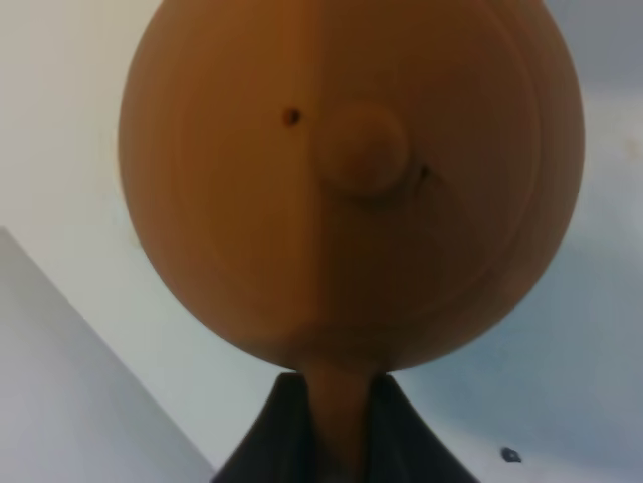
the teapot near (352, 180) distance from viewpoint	0.090 metres
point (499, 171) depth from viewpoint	0.094 metres
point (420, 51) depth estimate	0.088 metres
